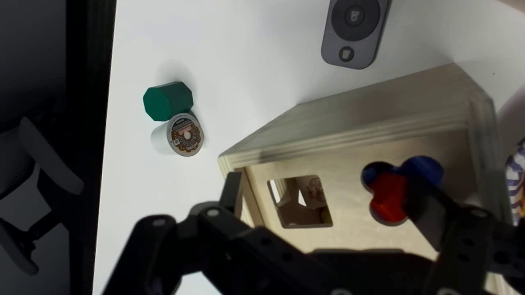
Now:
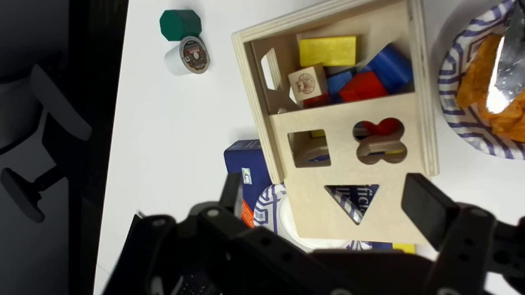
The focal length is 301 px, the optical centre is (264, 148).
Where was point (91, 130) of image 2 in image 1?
[82, 184]
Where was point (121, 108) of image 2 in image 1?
[108, 179]
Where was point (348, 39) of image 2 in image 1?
hidden
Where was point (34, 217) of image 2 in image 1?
[27, 270]
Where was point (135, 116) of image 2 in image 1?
[122, 188]
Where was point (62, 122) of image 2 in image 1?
[53, 176]
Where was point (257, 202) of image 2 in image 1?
out of view
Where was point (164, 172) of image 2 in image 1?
hidden
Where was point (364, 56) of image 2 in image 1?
hidden
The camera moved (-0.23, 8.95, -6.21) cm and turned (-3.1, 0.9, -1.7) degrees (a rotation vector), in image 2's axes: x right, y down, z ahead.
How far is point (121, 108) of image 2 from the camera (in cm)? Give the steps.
Same point in image 1: (108, 179)
Lens distortion: small
With the camera's turn undone = (108, 179) rotated by (3.1, -0.9, 1.7) degrees = (102, 158)
Disparity in y = 158 - 108 = 50 px
Pixels from centre = 158 - 148 = 10 px
Depth = (focal length * move down - pixels from centre * move ahead) / disparity = (301 * 8.95 - 10 * (-6.21)) / 50 = (2693.95 - (-62.1)) / 50 = 2756.05 / 50 = 55.1 cm
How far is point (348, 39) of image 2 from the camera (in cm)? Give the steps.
Same point in image 1: hidden, so can't triangulate
Depth by eye: about 32.0 cm
